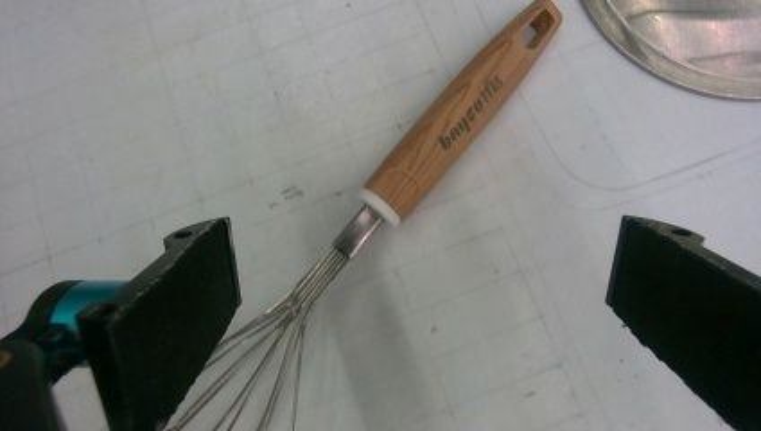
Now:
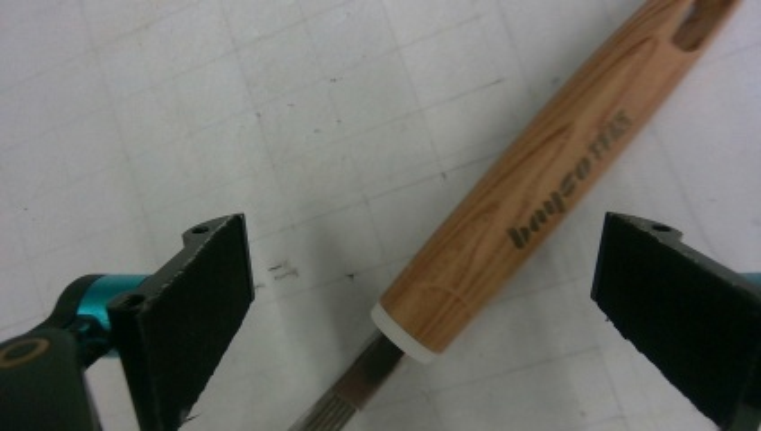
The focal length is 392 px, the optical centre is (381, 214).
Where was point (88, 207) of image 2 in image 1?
[143, 157]
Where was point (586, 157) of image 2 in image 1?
[479, 99]
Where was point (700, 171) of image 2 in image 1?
[550, 119]
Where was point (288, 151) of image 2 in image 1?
[296, 115]
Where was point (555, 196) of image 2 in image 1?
[464, 120]
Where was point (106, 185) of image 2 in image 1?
[159, 142]
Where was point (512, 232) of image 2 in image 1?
[440, 139]
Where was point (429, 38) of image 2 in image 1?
[388, 47]
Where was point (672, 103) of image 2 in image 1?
[531, 82]
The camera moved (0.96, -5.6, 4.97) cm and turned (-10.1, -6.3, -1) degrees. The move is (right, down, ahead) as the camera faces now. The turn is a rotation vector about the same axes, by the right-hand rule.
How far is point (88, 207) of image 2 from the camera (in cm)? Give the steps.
Same point in image 1: (143, 157)
Lens distortion: small
With the camera's turn undone = (143, 157) rotated by (10.1, 6.3, 1) degrees = (192, 86)
Shift in y = 86 - 207 = -121 px
Pixels from centre = 86 - 214 = -128 px
Depth = (focal length * move down - pixels from centre * move ahead) / shift = (392 * (-5.6) - (-128) * 4.97) / (-121) = (-2195.2 - (-636.16)) / (-121) = -1559.04 / (-121) = 12.9 cm
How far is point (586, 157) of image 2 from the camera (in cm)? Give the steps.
Same point in image 1: (479, 99)
Lens distortion: small
With the camera's turn undone = (479, 99) rotated by (10.1, 6.3, 1) degrees = (538, 15)
Shift in y = 15 - 157 = -142 px
Pixels from centre = 15 - 214 = -199 px
Depth = (focal length * move down - pixels from centre * move ahead) / shift = (392 * (-5.6) - (-199) * 4.97) / (-142) = (-2195.2 - (-989.03)) / (-142) = -1206.17 / (-142) = 8.5 cm
